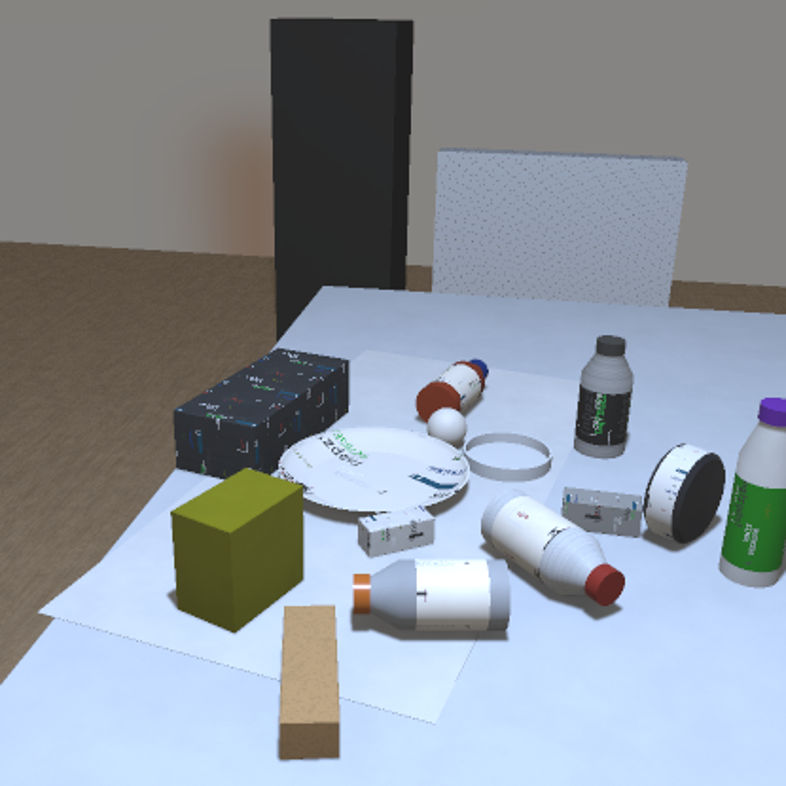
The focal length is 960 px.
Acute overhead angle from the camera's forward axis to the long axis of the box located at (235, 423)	22 deg
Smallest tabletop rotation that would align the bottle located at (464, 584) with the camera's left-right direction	2 deg
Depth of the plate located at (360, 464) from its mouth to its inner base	0.016 m
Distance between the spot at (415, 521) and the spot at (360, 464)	0.168 m
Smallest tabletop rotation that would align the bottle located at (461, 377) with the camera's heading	24 deg
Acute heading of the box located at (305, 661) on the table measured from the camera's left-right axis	85 deg
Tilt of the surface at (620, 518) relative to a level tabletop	88 deg
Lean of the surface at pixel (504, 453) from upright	90 deg
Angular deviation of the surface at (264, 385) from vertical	90 deg
